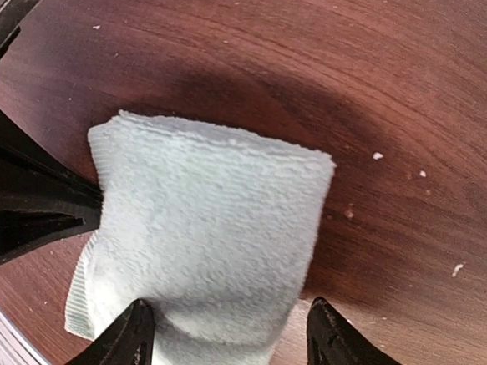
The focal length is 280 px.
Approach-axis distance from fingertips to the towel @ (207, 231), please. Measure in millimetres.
about 18 millimetres

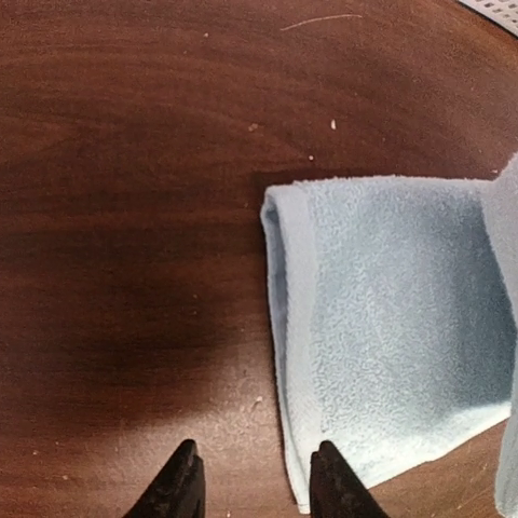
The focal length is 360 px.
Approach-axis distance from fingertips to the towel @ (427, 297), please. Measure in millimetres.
about 74 millimetres

